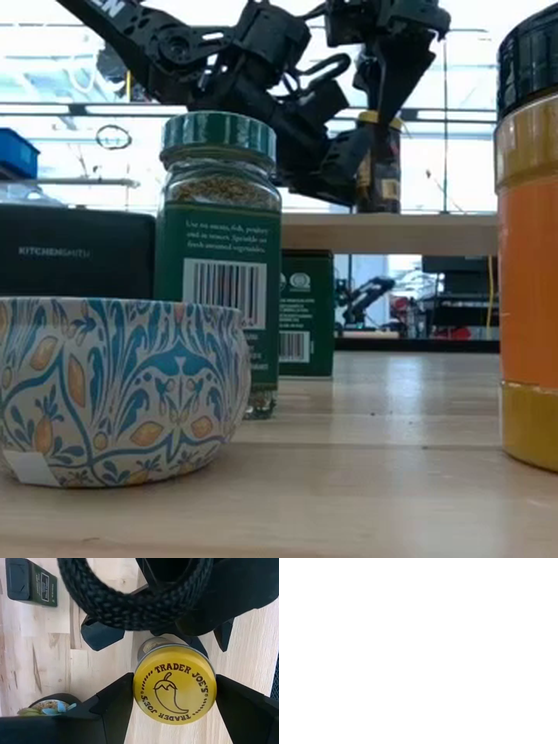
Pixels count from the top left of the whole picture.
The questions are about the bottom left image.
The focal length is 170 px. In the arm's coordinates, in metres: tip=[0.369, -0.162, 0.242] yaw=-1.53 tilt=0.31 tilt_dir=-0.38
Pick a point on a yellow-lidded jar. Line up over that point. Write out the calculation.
Yellow-lidded jar: pixel (175, 688)
Where the gripper would land: (175, 680)
Error right in the image: about -0.004 m
Error up in the image: about 0.000 m
Image right, in the arm's axes = (cos(yaw), sin(yaw)) = (cos(-1.53), sin(-1.53)) = (0.041, -0.999)
Image up, in the arm's axes = (-sin(yaw), cos(yaw)) = (0.999, 0.041)
Move = error right * image right + error up * image up = -0.004 * (0.041, -0.999) + 0.000 * (0.999, 0.041) = (0.000, 0.004) m
New position = tip + move = (0.369, -0.162) + (0.000, 0.004) = (0.369, -0.158) m
Distance to move = sqrt(0.000^2 + 0.004^2) = 0.004 m
Lined up already (within 0.02 m)? 0.004 < 0.02, so yes
